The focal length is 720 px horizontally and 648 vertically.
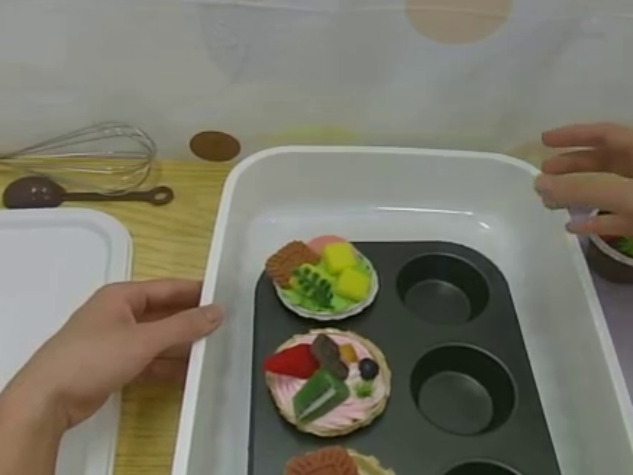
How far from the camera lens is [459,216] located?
1.851ft

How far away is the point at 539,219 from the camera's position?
1.847 ft

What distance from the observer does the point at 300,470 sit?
1.303ft

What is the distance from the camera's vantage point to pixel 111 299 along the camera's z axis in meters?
0.430

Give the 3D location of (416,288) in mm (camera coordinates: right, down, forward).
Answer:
(72, 40, 521)

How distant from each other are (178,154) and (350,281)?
0.739 feet

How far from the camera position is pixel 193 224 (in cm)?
59.0

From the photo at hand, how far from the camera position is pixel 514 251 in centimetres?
55.3

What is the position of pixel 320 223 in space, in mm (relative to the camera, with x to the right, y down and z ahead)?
(3, -14, 575)

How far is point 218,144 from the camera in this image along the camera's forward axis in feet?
2.010

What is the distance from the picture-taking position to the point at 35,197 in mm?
598

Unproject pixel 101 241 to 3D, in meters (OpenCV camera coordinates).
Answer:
(-0.165, 0.002, 0.558)

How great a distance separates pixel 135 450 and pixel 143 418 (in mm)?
24

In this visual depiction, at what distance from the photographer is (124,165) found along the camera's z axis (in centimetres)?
59.3

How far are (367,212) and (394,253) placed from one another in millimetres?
52
